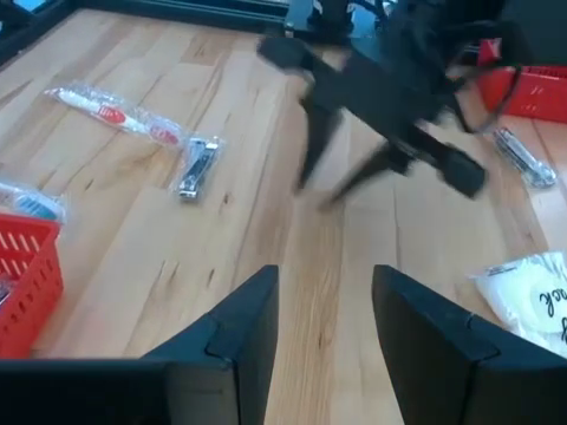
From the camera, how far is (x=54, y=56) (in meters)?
0.466

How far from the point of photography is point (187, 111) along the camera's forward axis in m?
0.412

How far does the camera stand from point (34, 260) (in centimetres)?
21.7

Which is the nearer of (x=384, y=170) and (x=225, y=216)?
(x=384, y=170)

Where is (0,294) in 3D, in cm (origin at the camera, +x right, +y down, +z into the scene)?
(-17.7, 5.2, 24.3)

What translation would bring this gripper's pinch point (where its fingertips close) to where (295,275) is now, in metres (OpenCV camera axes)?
(-0.004, 0.027, 0.176)

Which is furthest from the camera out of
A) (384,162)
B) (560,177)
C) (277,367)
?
(560,177)

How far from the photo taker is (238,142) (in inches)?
15.08

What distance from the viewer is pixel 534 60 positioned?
17.7 cm

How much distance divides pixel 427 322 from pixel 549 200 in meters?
0.370

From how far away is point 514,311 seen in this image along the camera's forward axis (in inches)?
10.15

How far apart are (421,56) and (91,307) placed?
26.0 centimetres

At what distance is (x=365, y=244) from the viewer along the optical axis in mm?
308

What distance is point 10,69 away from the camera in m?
0.441

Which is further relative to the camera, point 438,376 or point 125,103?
point 125,103

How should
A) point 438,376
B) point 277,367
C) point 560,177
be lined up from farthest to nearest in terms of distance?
1. point 560,177
2. point 277,367
3. point 438,376

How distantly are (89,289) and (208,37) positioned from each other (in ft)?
1.303

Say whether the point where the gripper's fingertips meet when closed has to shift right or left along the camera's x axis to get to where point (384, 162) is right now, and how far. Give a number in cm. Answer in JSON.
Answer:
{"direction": "right", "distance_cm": 5.7}

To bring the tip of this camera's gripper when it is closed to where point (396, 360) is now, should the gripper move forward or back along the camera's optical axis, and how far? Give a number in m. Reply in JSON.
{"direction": "back", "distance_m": 0.023}

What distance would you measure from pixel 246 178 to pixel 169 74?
19.9cm

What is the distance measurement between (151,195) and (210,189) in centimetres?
5.0

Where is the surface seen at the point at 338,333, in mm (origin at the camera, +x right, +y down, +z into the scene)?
(37, 82, 256)

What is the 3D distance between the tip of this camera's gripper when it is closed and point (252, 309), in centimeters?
3.9

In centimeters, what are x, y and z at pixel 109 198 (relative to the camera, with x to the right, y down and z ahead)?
(-14.5, -1.1, 32.3)

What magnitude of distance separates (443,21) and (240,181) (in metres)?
0.201

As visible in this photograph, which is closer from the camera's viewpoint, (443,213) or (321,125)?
(321,125)

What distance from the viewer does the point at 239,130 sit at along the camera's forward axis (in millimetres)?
396
